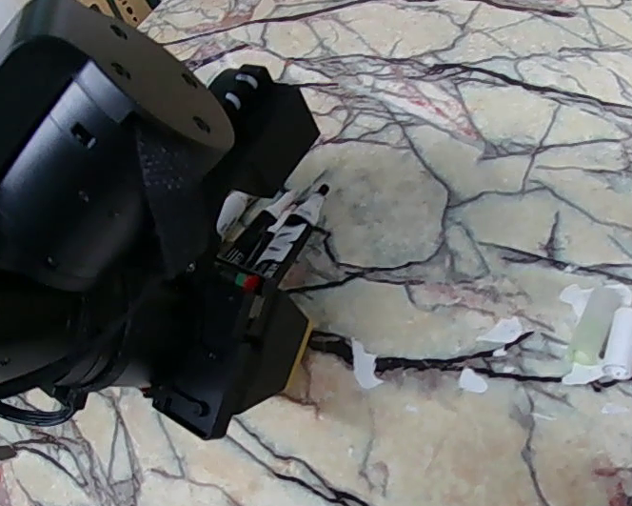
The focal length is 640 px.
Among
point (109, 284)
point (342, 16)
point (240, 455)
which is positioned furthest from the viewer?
point (342, 16)

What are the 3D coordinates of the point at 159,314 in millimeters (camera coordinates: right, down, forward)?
(-58, 22, 231)

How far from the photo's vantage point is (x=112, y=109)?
5.72 inches

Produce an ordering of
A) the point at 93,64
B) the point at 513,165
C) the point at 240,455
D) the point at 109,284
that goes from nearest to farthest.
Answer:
the point at 93,64 < the point at 109,284 < the point at 240,455 < the point at 513,165

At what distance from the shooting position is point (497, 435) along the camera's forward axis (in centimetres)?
27.3

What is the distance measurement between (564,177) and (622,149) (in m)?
0.042

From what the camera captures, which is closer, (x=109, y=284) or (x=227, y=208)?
(x=109, y=284)

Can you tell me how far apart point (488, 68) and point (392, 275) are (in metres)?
0.182

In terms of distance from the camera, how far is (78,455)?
0.362 m

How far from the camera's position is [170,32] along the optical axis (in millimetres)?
675

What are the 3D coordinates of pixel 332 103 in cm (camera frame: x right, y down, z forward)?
(1.2, -11.1, 46.9)

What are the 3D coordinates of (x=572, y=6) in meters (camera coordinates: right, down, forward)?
(0.198, -0.196, 0.441)

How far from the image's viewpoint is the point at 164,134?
0.153 meters

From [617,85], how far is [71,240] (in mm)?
352

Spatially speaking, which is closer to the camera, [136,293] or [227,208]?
[136,293]

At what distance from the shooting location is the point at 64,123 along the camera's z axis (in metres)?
0.147

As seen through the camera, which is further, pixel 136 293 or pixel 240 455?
pixel 240 455

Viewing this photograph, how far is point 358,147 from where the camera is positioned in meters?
0.426

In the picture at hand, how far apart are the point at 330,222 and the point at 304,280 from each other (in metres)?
0.043

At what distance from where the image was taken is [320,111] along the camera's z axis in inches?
18.44

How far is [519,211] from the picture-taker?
0.343m

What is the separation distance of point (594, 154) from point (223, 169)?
0.219 m

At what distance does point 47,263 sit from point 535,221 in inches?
10.24
